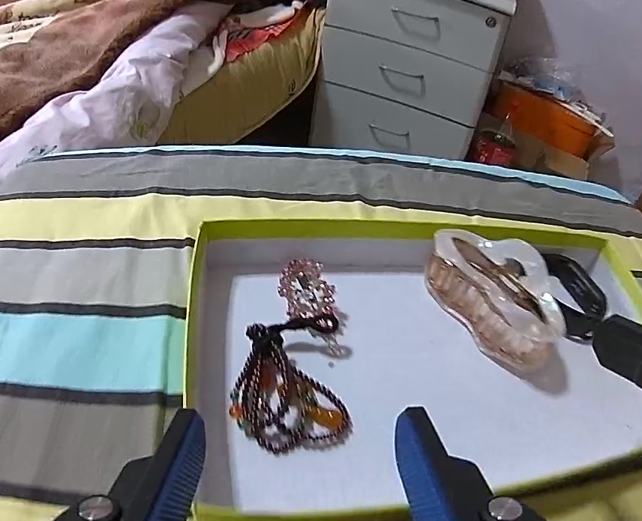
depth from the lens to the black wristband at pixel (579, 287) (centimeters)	27.4
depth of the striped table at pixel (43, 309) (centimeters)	21.8
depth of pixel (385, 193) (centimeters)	33.4
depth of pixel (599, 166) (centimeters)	129.0
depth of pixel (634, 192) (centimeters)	128.5
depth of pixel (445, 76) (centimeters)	92.1
